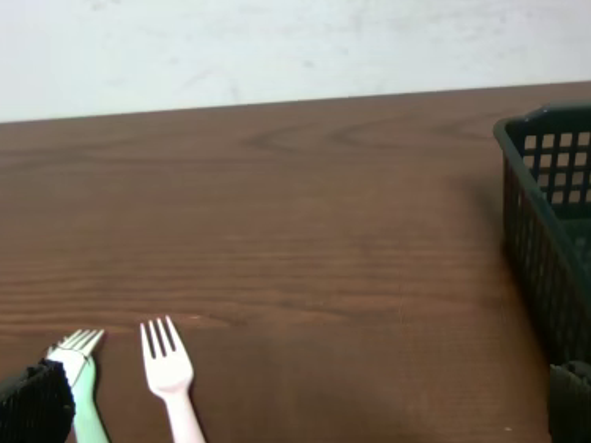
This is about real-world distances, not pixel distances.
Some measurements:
Estimate the distance that separates the point at (x=241, y=301) and the point at (x=330, y=246). Round it.
0.08 metres.

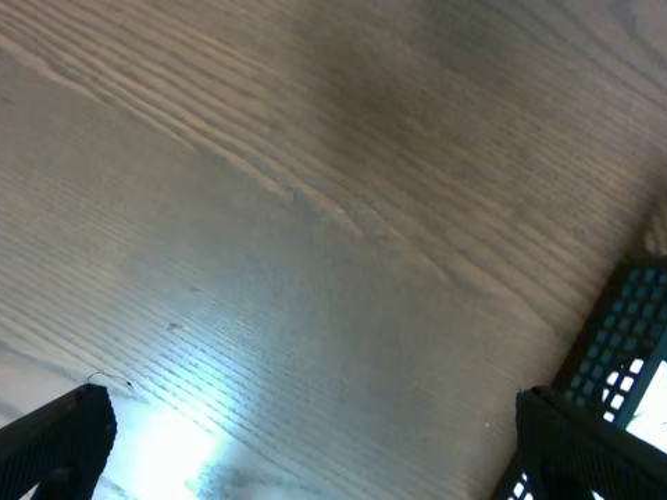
Estimate the distance that separates the point at (x=664, y=52) and the point at (x=145, y=61). Round it.
0.39 metres.

